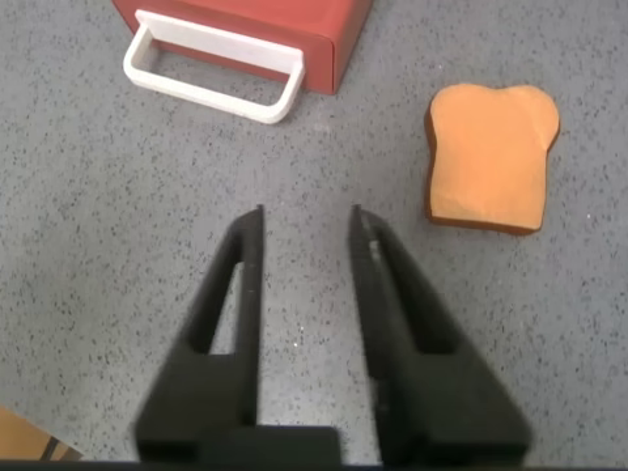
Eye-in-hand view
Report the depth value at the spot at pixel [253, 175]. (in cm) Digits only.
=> 36.2
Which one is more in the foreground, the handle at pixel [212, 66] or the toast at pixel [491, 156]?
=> toast
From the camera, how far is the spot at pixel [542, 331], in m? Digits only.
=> 0.324
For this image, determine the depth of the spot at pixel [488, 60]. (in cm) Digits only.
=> 37.8
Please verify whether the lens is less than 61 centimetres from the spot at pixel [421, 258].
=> Yes
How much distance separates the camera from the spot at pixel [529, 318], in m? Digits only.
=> 0.326
